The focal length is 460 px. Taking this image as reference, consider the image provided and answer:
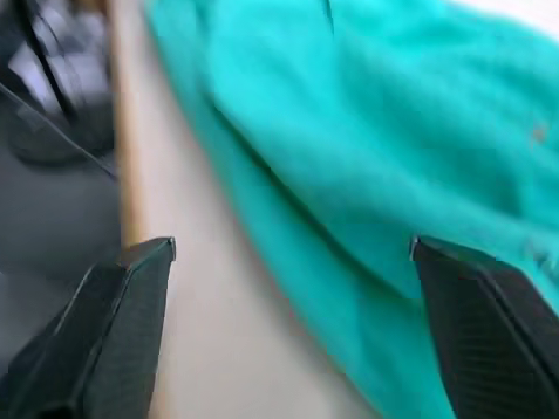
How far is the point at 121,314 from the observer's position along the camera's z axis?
68 mm

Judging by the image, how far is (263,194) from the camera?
0.163 meters

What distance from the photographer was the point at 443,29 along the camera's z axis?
0.728 ft

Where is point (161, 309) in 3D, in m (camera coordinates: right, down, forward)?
(-0.025, 0.021, 0.096)

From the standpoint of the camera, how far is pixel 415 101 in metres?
0.185

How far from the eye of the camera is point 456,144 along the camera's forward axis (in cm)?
16.9

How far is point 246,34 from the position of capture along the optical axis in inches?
7.99

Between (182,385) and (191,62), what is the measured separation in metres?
0.133

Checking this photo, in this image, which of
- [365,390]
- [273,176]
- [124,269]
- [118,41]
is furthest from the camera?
[118,41]

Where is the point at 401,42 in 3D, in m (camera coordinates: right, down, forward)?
(0.057, -0.079, 0.219)

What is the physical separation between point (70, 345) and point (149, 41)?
20.4 centimetres

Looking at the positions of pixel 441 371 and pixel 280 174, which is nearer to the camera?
pixel 441 371

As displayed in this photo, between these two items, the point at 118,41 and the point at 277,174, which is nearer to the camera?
the point at 277,174

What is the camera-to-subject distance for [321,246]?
0.149 meters

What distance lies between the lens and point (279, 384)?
0.124m

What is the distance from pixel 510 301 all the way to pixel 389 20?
189 millimetres

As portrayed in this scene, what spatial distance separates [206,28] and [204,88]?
3.7 centimetres

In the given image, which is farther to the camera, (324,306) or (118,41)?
(118,41)

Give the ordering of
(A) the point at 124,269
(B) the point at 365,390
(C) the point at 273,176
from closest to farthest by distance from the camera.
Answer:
(A) the point at 124,269, (B) the point at 365,390, (C) the point at 273,176

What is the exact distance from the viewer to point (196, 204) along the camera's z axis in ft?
0.553

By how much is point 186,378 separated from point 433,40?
18.5 cm

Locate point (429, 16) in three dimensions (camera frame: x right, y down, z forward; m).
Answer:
(0.073, -0.094, 0.225)
